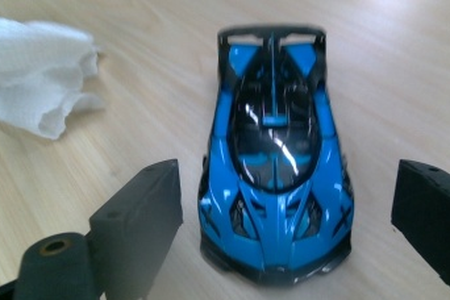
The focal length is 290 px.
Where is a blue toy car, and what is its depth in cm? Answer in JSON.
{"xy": [276, 203], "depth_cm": 11.9}
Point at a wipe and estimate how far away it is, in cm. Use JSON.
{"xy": [41, 91], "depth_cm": 18.5}
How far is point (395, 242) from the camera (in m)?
0.132
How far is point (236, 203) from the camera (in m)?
0.118
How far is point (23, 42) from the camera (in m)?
0.172
